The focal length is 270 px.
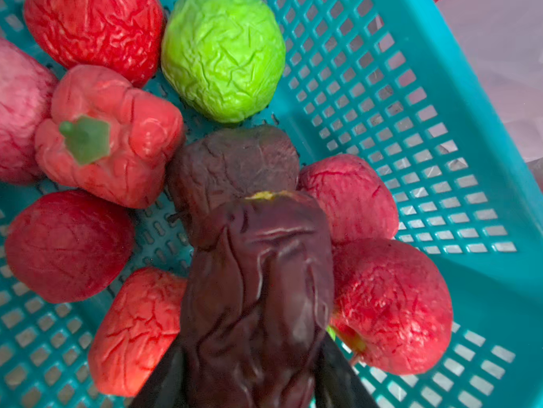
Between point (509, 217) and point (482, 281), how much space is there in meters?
0.049

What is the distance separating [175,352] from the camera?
0.267 feet

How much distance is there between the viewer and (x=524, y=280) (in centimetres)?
17.1

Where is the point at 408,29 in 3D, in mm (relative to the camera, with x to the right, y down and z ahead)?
(73, -88, 145)

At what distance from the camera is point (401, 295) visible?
0.126 metres

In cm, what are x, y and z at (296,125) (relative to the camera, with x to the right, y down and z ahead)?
(2.0, -6.3, 22.5)

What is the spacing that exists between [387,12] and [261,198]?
0.431 feet

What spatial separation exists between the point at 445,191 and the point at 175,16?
19.7 centimetres

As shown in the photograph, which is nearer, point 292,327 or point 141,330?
point 292,327

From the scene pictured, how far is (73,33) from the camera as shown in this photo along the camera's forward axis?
0.134 metres

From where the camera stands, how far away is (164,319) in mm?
137

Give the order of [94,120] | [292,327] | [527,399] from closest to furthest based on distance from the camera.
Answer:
[292,327] → [94,120] → [527,399]

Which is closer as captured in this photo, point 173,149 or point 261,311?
point 261,311

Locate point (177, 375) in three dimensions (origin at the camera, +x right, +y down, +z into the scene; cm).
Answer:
(-2.7, 4.6, 7.6)

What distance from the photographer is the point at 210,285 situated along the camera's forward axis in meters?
0.080

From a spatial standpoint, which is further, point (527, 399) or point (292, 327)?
point (527, 399)

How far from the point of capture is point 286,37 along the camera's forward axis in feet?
0.656

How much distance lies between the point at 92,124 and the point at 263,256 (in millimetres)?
104

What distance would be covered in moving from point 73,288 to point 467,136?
225 millimetres

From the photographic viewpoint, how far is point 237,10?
0.144 metres

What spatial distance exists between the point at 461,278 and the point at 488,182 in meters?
0.072

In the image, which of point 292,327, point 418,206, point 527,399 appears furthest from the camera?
point 418,206

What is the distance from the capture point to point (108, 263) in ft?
0.460
